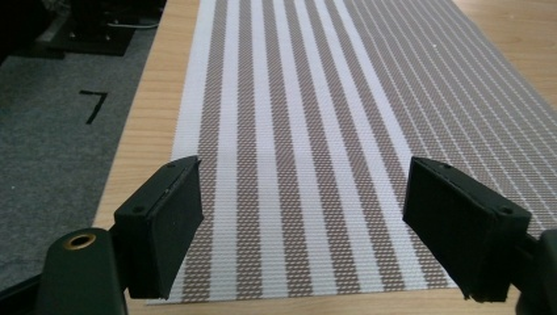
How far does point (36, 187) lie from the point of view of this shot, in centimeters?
81.1cm

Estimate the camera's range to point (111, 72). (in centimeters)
113.3cm

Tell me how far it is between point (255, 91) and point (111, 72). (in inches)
46.3in

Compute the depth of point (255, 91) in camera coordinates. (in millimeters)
202mm

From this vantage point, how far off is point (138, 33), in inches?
51.8in

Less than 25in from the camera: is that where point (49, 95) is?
no

